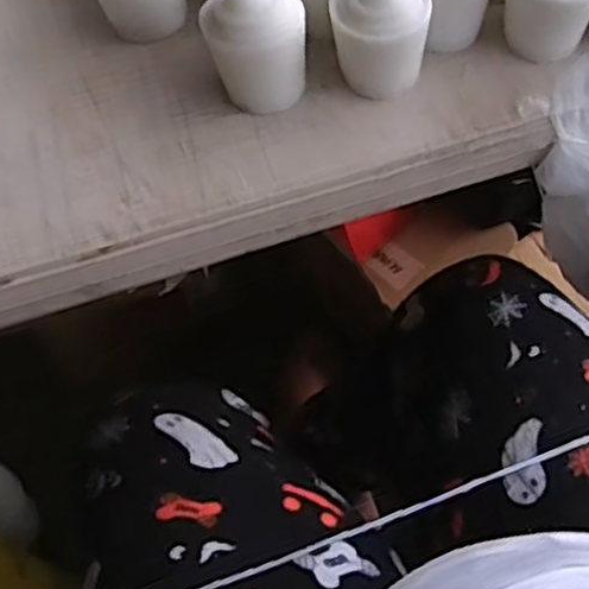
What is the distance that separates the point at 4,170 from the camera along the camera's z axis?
463 millimetres

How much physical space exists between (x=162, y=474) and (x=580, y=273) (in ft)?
1.227

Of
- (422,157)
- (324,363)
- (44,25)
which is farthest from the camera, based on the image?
(324,363)

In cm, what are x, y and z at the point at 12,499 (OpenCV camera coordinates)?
(-31.0, 22.4, 98.0)

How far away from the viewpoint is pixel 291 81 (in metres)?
0.455

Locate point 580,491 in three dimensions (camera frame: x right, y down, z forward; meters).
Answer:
(0.169, 0.116, 0.469)

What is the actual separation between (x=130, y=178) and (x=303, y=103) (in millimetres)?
108

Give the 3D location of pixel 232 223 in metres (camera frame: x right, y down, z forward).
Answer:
(-0.034, -0.040, 0.452)

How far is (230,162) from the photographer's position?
1.488 feet

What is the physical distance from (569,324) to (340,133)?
9.33 inches

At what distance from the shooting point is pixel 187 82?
0.479 metres

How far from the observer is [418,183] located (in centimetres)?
46.9

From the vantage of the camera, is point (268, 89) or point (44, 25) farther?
point (44, 25)

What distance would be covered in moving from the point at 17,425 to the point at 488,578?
108.8 centimetres

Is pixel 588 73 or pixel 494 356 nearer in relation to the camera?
pixel 588 73

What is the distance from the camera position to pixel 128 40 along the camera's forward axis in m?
0.501

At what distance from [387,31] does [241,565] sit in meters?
0.324

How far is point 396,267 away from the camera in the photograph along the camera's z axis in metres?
1.036

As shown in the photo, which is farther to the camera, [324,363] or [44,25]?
[324,363]

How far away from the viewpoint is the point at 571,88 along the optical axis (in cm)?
46.0

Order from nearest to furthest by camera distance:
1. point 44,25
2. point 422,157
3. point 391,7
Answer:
point 391,7 → point 422,157 → point 44,25

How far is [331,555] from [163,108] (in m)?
0.290

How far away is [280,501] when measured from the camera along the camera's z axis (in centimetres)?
54.7
